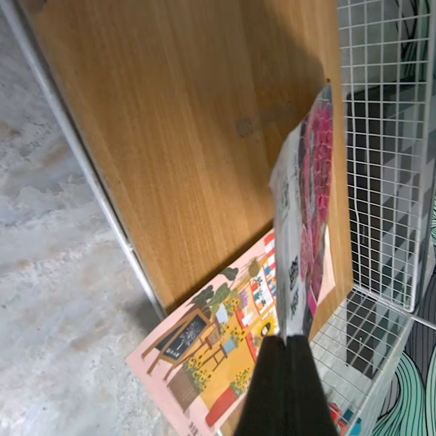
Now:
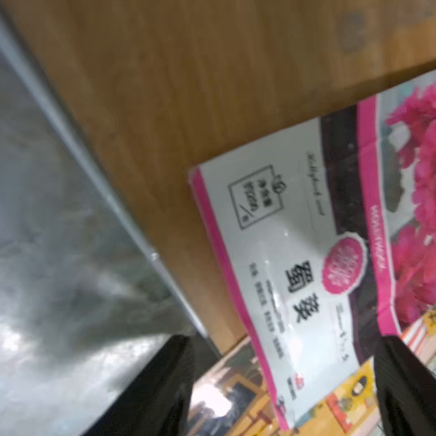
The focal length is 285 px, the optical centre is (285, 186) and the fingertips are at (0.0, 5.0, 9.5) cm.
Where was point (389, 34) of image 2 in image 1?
[266, 126]
